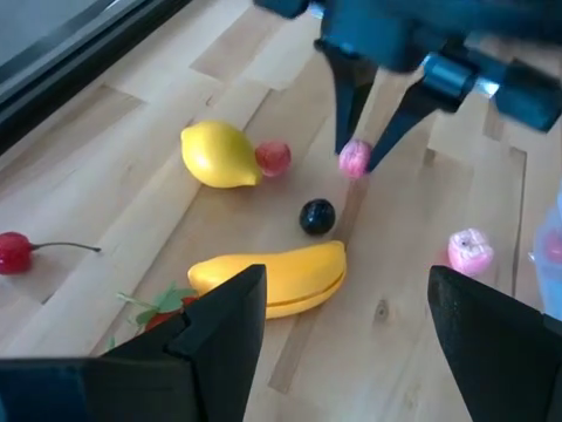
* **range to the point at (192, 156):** 250 mm
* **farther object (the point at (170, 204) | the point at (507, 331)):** the point at (170, 204)
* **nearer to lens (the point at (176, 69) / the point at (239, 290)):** the point at (239, 290)
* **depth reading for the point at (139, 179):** 273 mm
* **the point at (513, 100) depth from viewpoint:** 176 mm
